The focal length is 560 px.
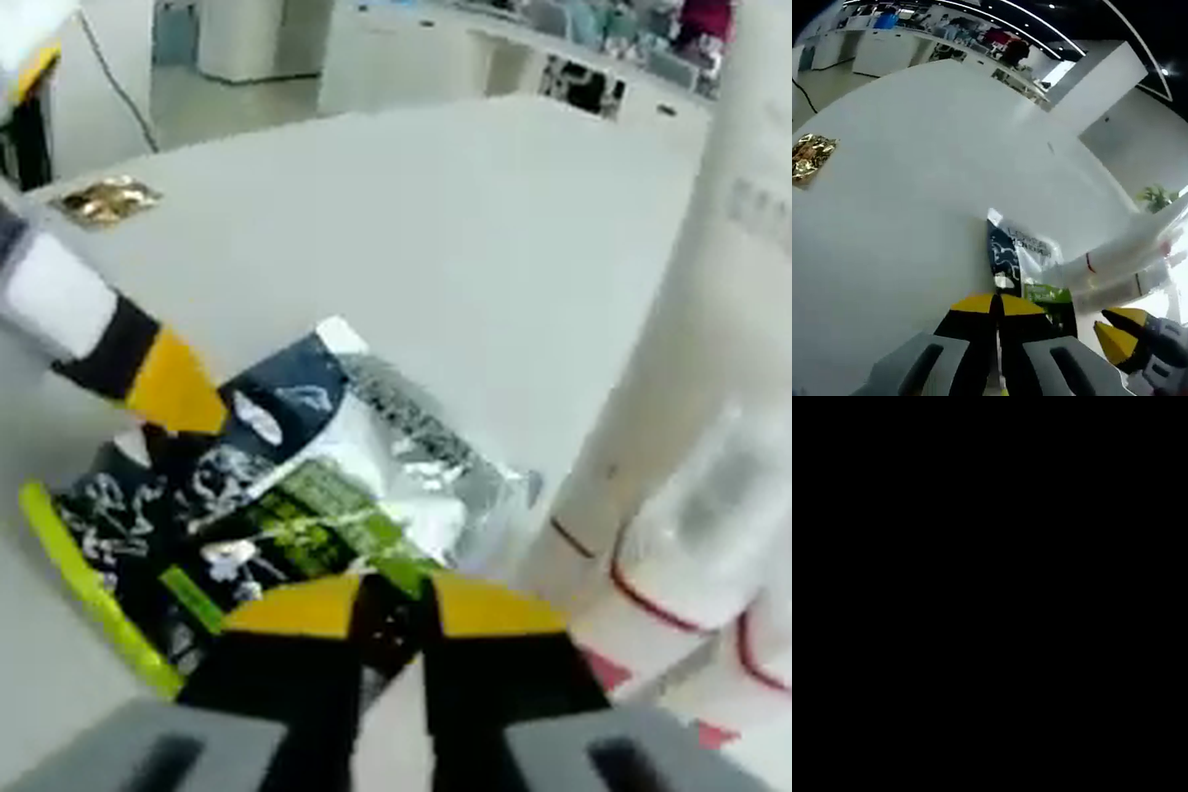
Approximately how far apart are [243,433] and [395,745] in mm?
119

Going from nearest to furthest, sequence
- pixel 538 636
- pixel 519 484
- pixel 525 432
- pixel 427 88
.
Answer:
pixel 538 636 < pixel 519 484 < pixel 525 432 < pixel 427 88

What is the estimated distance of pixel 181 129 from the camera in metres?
2.357

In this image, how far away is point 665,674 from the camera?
0.324ft

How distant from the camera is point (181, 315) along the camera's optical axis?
0.825ft

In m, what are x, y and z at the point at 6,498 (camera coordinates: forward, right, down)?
(0.159, -0.136, 0.040)

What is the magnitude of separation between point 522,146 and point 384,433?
502 mm

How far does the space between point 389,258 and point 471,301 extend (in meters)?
0.058

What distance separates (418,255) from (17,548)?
27.5cm

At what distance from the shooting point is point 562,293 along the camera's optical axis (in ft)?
1.119

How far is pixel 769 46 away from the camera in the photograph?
74 millimetres

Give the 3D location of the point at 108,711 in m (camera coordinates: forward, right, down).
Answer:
(0.123, -0.079, 0.091)

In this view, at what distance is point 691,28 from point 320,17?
9.761ft

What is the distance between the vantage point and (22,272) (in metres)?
0.102

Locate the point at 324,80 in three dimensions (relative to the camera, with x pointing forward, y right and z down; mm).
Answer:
(2662, -384, -1701)

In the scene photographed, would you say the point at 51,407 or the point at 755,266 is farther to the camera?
the point at 51,407

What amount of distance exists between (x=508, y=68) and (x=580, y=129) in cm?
231.9

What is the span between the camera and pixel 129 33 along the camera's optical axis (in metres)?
1.430

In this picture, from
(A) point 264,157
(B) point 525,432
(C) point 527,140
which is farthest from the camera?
(C) point 527,140

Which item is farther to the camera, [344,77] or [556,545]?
[344,77]

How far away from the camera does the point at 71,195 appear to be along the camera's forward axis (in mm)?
316

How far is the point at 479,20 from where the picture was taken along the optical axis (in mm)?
2399

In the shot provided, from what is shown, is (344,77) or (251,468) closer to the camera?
(251,468)
